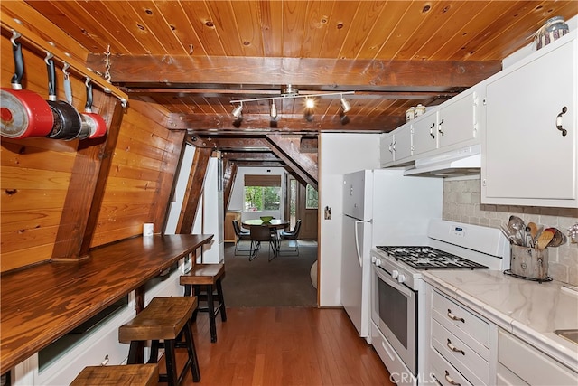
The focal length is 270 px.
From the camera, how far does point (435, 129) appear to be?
212 cm

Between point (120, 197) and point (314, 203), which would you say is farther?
point (314, 203)

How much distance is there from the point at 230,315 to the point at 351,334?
56.0 inches

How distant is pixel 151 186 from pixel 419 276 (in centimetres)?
265

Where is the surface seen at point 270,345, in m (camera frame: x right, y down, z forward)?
(-0.18, 1.48, 2.63)

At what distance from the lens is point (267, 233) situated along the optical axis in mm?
5832

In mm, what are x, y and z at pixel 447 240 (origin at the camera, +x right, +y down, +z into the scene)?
(1362, 404, 2330)

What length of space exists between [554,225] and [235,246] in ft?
21.4

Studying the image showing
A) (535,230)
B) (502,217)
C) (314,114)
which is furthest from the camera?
(314,114)

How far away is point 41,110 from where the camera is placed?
3.36ft

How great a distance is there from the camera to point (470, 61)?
1822 mm

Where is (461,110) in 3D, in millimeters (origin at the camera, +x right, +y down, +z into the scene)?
(1155, -552, 1820)

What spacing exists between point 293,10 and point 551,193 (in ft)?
4.80

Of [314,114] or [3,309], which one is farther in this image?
[314,114]

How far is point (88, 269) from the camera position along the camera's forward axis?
5.49ft

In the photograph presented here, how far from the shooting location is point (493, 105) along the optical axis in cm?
155

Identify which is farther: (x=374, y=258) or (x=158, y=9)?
(x=374, y=258)

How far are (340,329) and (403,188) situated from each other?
166cm

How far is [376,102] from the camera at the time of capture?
8.57ft

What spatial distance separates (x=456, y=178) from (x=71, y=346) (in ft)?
9.94

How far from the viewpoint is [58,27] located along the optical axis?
140cm

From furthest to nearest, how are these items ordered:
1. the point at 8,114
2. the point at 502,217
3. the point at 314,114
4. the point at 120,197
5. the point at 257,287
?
the point at 257,287 > the point at 314,114 > the point at 120,197 > the point at 502,217 > the point at 8,114

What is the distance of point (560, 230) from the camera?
5.01 feet
